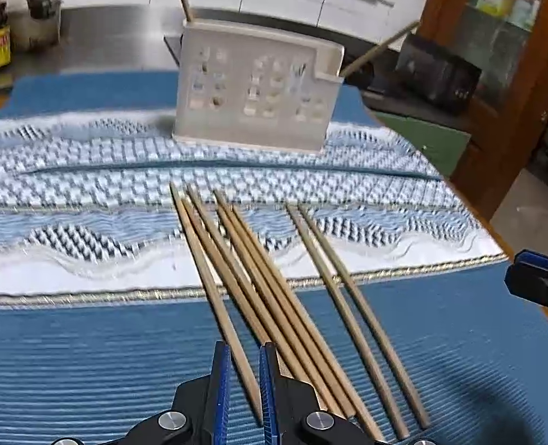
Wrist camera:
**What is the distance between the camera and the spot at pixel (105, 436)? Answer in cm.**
14.6

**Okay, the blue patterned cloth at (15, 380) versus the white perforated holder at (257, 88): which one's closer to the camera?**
blue patterned cloth

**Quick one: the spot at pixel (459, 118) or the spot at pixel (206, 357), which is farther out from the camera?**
spot at pixel (459, 118)

